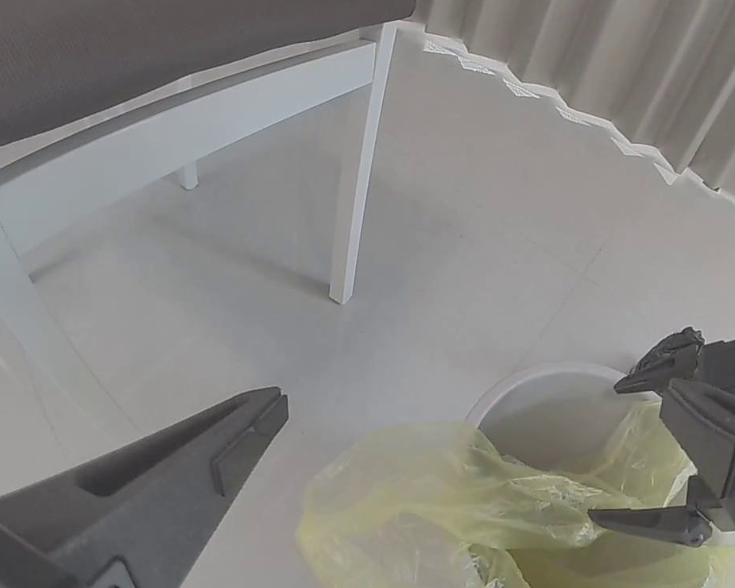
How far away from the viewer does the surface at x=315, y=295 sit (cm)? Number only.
63.9
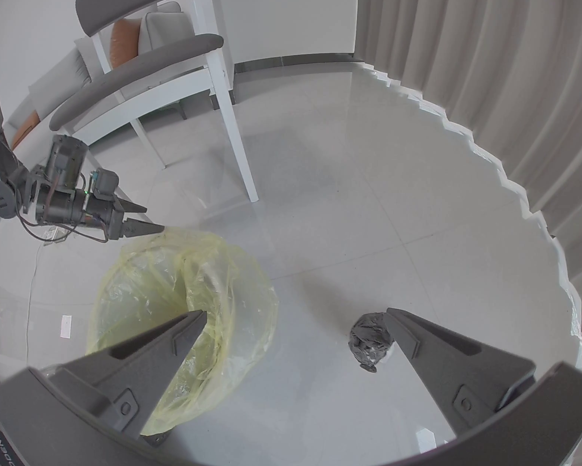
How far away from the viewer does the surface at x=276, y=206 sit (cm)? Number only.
57.9
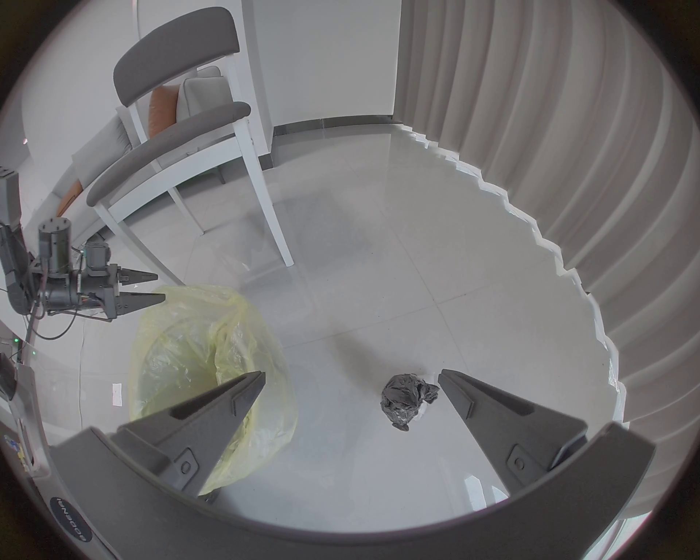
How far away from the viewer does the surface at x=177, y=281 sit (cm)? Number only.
41.7
